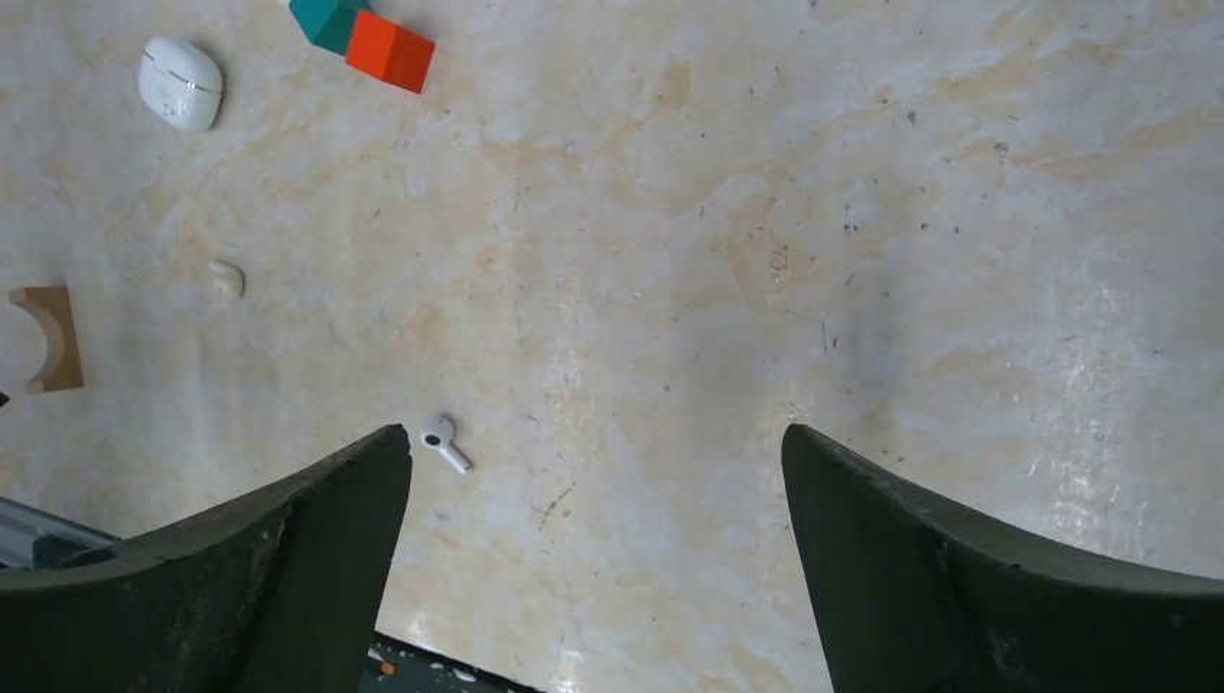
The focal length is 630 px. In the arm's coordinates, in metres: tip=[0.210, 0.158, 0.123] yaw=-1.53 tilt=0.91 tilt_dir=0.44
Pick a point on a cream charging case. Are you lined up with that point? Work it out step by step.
Cream charging case: at (181, 72)
Spot straight below the gripper: (726, 390)
Error right in the image: about -0.300 m
Error up in the image: about 0.161 m
Image right, in the arm's axes = (cos(yaw), sin(yaw)) = (cos(-1.53), sin(-1.53)) = (0.041, -0.999)
Image up, in the arm's axes = (-sin(yaw), cos(yaw)) = (0.999, 0.041)
Move = error right * image right + error up * image up = -0.300 * (0.041, -0.999) + 0.161 * (0.999, 0.041) = (0.149, 0.306) m
Goal = tip + move = (0.210, 0.158) + (0.149, 0.306) = (0.359, 0.464) m
Distance to move = sqrt(0.149^2 + 0.306^2) = 0.340 m
Lined up (within 0.02 m)? 0.340 >= 0.02, so no
